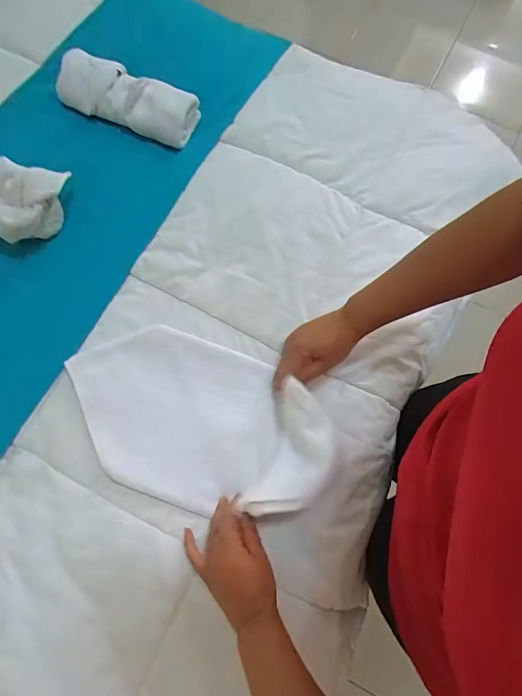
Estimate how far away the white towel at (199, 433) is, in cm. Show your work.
Edges: (65, 365), (332, 468)
Real size ≈ 36.9 cm
Size in pixels = sqrt((332 - 65)^2 + (468 - 365)^2) = 286 px
Focal length ≈ 390 px
Depth = focal length * real size / size in pixels = 390 * 36.9 / 286 = 50.3 cm
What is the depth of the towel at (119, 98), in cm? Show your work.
Edges: (58, 72), (197, 125)
Real size ≈ 24.4 cm
Size in pixels = sqrt((197 - 58)^2 + (125 - 72)^2) = 149 px
Depth = focal length * real size / size in pixels = 390 * 24.4 / 149 = 63.9 cm
